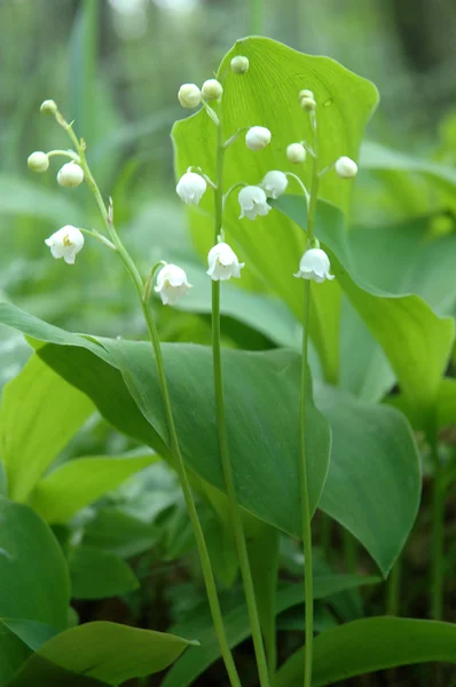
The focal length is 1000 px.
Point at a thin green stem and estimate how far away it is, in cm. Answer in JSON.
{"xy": [438, 535], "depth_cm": 28.9}
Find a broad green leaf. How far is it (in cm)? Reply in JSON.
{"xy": [249, 167], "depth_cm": 26.2}
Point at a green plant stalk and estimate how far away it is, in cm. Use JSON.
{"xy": [221, 425], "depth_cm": 21.6}
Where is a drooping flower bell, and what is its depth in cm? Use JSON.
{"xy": [314, 266], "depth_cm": 20.6}
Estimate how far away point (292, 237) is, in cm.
28.5
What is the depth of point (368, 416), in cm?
25.5
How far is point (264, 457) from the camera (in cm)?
22.3
